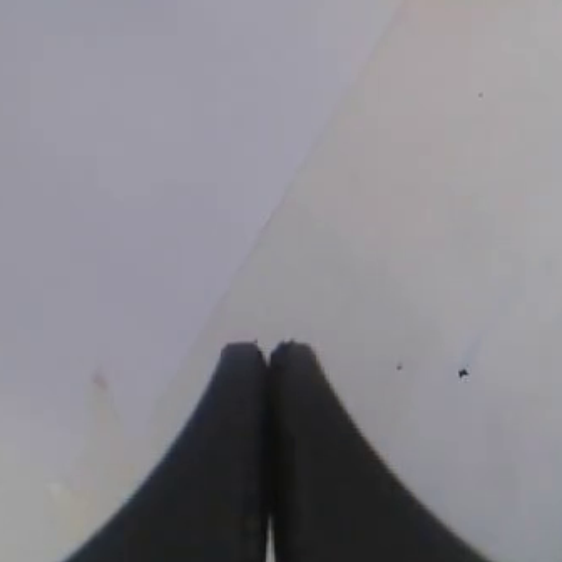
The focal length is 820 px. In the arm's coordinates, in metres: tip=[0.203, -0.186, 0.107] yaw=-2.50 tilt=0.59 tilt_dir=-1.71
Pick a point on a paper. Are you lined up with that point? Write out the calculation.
Paper: pixel (40, 62)
Going straight down, the gripper lands at: (103, 331)
Gap right in the image ≈ -0.017 m
Gap up in the image ≈ 0.065 m
Image right, in the arm's axes = (cos(yaw), sin(yaw)) = (cos(-2.50), sin(-2.50)) = (-0.801, -0.598)
Image up, in the arm's axes = (-sin(yaw), cos(yaw)) = (0.598, -0.801)
Move = gap right · image right + gap up · image up = -0.017 · (-0.801, -0.598) + 0.065 · (0.598, -0.801) = (0.052, -0.042) m
New position = tip + move = (0.203, -0.186) + (0.052, -0.042) = (0.255, -0.228) m
Distance to move = √(0.052² + (-0.042)²) = 0.067 m
Lined up (within 0.02 m)? 0.067 ≥ 0.02, so no
